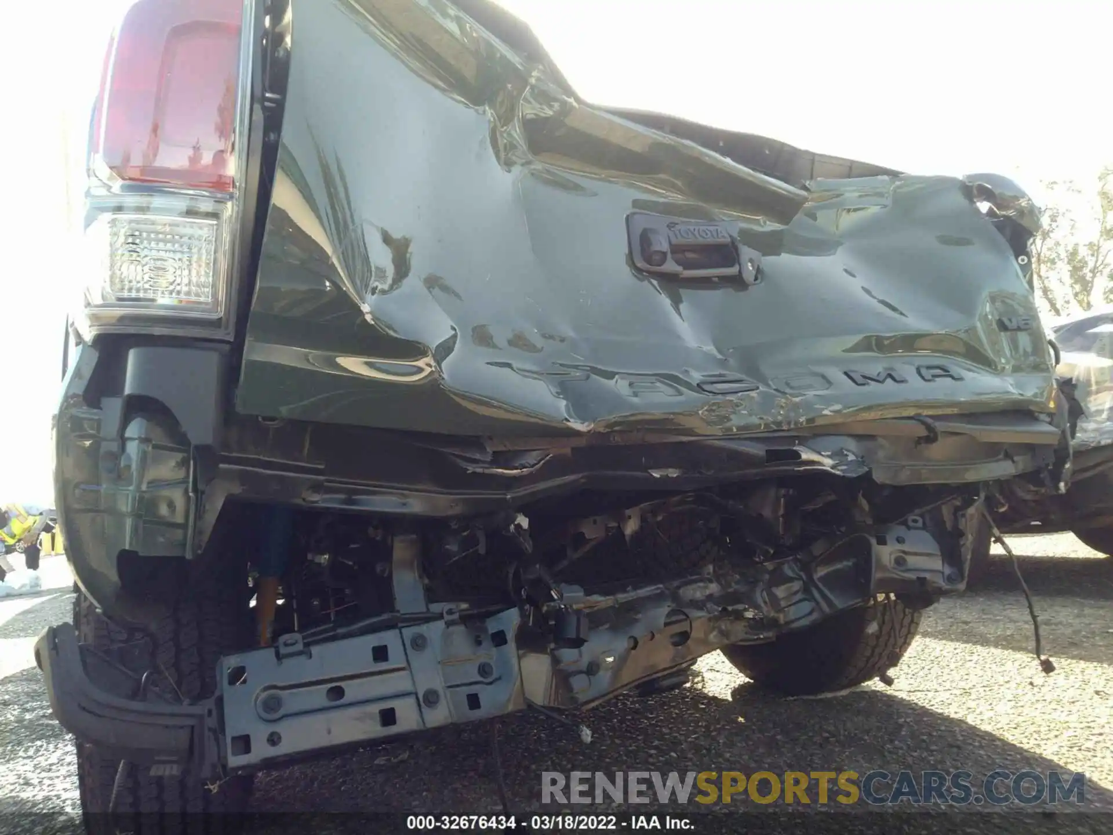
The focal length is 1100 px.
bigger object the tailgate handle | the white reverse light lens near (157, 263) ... tailgate handle
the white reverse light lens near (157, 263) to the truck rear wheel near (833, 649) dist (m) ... 1.67
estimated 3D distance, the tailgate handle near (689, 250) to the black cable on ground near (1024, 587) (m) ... 0.92
